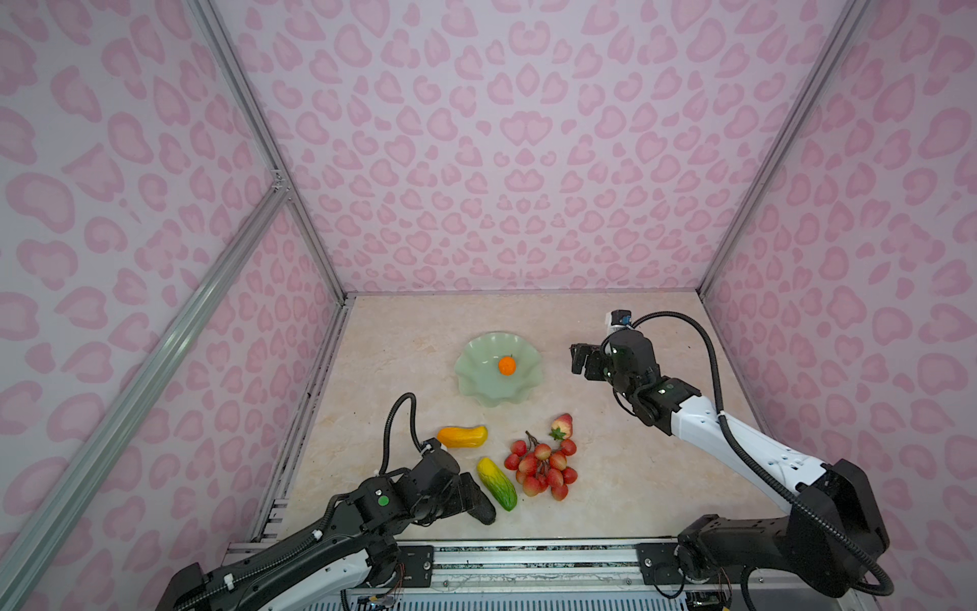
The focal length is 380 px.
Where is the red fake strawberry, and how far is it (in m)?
(562, 426), 0.890 m
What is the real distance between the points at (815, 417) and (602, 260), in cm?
65.3
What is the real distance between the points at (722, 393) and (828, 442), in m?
0.48
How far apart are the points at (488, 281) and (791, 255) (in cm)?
80.4
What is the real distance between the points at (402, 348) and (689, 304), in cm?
90.5
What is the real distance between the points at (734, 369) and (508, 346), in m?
0.66
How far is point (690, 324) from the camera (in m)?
0.67
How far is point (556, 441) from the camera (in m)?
0.89
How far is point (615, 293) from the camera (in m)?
1.25
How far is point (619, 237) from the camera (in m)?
1.12
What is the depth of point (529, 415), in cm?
96.2
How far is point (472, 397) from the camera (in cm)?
98.9
